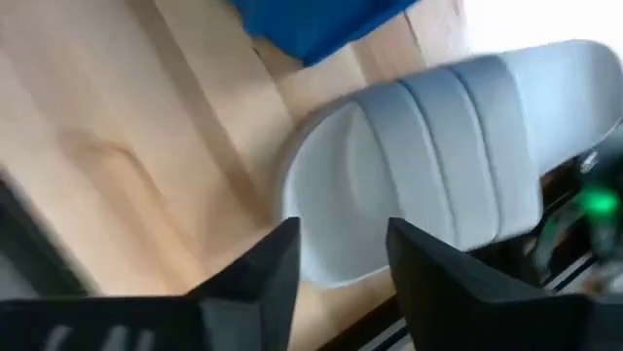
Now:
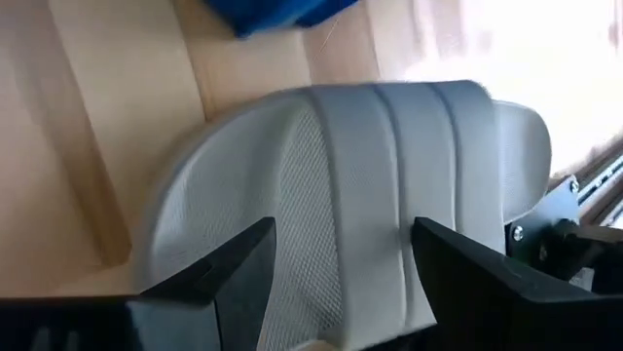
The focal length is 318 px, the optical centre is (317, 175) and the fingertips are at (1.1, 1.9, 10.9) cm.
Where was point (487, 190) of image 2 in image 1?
[518, 147]
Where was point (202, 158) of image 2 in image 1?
[300, 159]
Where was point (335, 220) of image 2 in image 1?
[393, 191]
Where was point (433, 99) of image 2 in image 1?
[452, 80]
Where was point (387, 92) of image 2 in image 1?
[414, 85]
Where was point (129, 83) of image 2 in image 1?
[247, 118]
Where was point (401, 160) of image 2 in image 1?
[432, 136]
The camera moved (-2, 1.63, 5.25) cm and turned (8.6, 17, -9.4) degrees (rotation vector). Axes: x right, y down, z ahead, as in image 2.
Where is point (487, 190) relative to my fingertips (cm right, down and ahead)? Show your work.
In image 1: (518, 147)
Lens distortion: small
Without the rotation = (518, 147) rotated by (-8.6, -17, 9.4) degrees = (403, 218)
Disparity in x = 403 − 487 = -84 px
Pixels from centre = 403 − 317 = 86 px
Depth = (focal length × move right − pixels from centre × move ahead) ÷ disparity = (318 × (-2) − 86 × 5.25) ÷ (-84) = (-636 − 451.5) ÷ (-84) = -1087.5 ÷ (-84) = 12.9 cm
Right of the camera = (x − centre x) × depth ÷ focal length = (487 − 317) × 12.9 ÷ 318 = 6.9 cm
Down from the camera = (y − centre y) × depth ÷ focal length = (190 − 175) × 12.9 ÷ 318 = 0.6 cm
From the fingertips = (right, down, depth) − fingertips = (6.9, 0.6, 12.9) − (1.1, 1.9, 10.9) = (5.8, -1.3, 2.0) cm
Would the fingertips close on that exact spot? no
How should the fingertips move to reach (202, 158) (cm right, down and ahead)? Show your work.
In image 1: (300, 159)
Lens distortion: small
Without the rotation = (300, 159) rotated by (-8.6, -17, 9.4) degrees = (200, 197)
Disparity in y = 197 − 158 = 39 px
Pixels from centre = 197 − 175 = 22 px
Depth = (focal length × move down − pixels from centre × move ahead) ÷ disparity = (318 × 1.63 − 22 × 5.25) ÷ 39 = (518.34 − 115.5) ÷ 39 = 402.84 ÷ 39 = 10.3 cm
Right of the camera = (x − centre x) × depth ÷ focal length = (202 − 317) × 10.3 ÷ 318 = -3.7 cm
Down from the camera = (y − centre y) × depth ÷ focal length = (158 − 175) × 10.3 ÷ 318 = -0.6 cm
From the fingertips = (right, down, depth) − fingertips = (-3.7, -0.6, 10.3) − (1.1, 1.9, 10.9) = (-4.8, -2.5, -0.6) cm
Would the fingertips close on that exact spot? no
